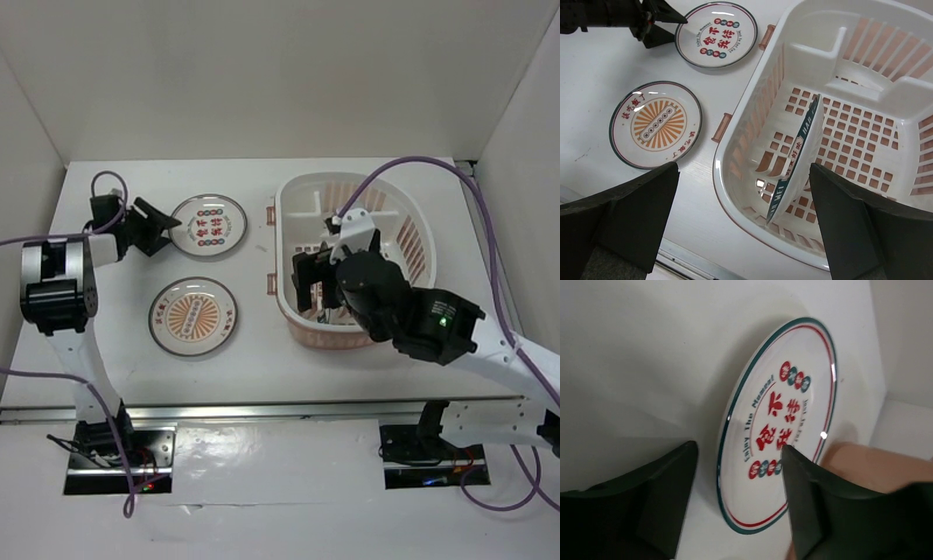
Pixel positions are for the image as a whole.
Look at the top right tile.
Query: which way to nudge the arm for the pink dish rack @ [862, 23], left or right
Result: right
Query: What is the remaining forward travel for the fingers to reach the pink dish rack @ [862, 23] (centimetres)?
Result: 33.0 centimetres
